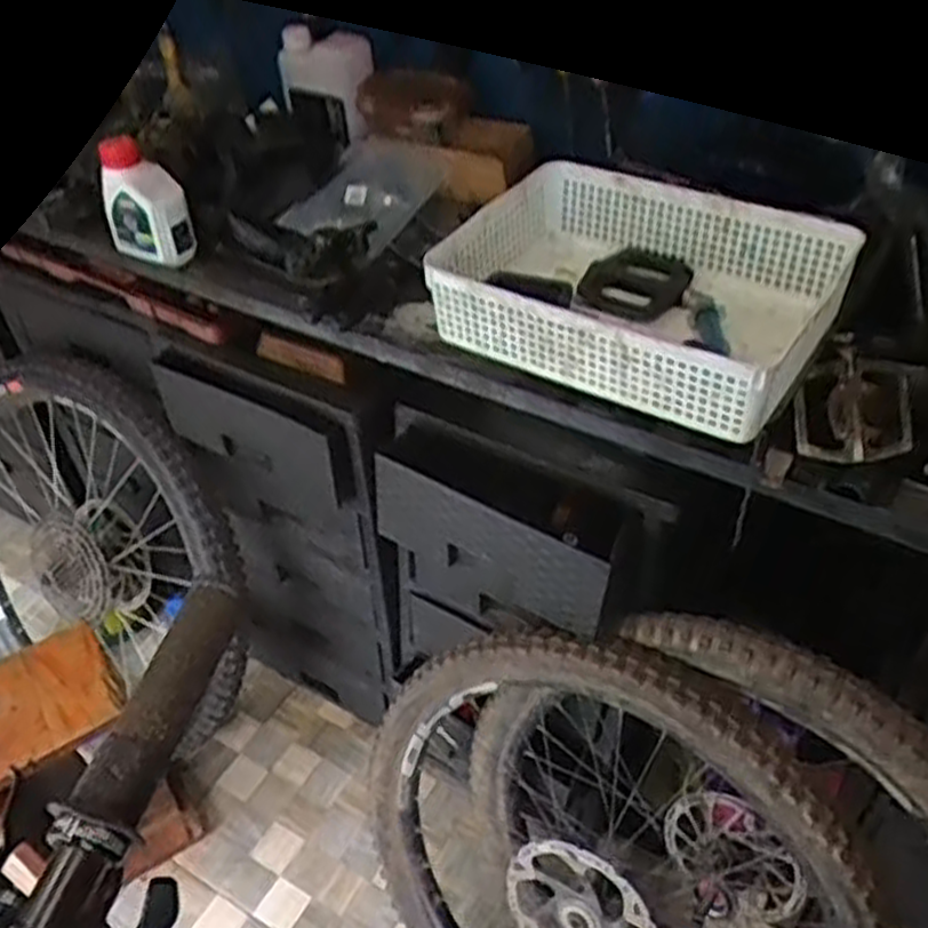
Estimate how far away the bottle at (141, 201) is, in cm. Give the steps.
Endpoints: (129, 135), (161, 266)
Physical span ≈ 16.8 cm
Span in the image = sqrt((161 - 129)^2 + (266 - 135)^2) = 135 px
Focal length ≈ 890 px
Depth = focal length * physical span / span in the image = 890 * 16.8 / 135 = 110.8 cm
